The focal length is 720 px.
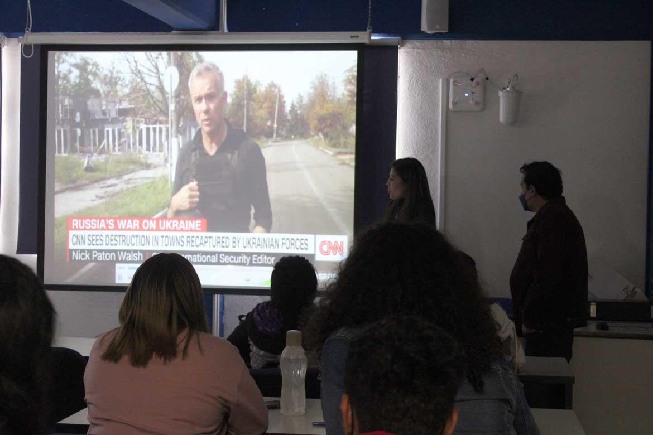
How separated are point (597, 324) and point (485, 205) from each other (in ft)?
3.07

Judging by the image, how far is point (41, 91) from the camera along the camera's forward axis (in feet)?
14.6

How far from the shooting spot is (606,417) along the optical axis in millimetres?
3828

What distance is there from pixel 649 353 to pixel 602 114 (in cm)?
141

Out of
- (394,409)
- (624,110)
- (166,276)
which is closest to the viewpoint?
(394,409)

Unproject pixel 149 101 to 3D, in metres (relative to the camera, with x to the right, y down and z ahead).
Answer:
(-1.10, -0.72, 4.45)

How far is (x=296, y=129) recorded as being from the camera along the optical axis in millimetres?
4426

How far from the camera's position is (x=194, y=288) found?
1.92m

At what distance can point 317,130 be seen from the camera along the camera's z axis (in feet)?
14.5

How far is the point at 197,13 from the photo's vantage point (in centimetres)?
421

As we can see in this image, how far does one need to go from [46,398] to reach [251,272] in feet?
10.6

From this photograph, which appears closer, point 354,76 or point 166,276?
point 166,276

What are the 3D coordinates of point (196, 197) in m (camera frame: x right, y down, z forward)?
(-0.80, -0.13, 4.43)

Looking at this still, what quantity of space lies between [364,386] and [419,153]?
3.54 meters

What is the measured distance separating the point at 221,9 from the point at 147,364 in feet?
10.5

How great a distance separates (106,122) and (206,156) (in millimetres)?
679

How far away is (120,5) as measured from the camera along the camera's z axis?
4695 millimetres

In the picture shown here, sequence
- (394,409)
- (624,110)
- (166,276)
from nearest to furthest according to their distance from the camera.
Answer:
(394,409) → (166,276) → (624,110)

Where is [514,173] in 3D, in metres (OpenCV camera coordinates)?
(1.13, -0.26, 4.28)

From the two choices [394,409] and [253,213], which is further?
[253,213]

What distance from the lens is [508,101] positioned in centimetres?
416

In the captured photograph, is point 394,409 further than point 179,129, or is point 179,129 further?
point 179,129

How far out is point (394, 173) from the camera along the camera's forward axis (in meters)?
3.56
